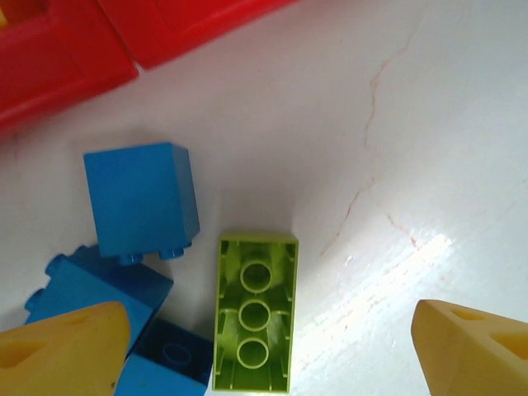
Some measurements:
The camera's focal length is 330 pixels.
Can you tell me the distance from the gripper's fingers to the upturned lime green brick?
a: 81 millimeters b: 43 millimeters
b

